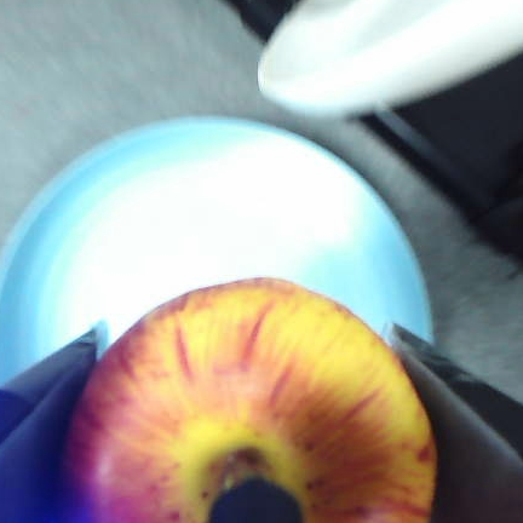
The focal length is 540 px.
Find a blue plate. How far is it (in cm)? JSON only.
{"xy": [179, 206], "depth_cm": 27.0}
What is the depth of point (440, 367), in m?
0.11
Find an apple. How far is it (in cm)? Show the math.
Pixel: (243, 380)
Endpoints: (79, 402), (420, 402)
Span in the image = 420 - 79 = 341 px
Actual span ≈ 5.9 cm
Distance = focal length · actual span / span in the image = 540 · 5.9 / 341 = 9.3 cm
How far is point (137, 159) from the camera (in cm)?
26.0
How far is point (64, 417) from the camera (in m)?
0.10
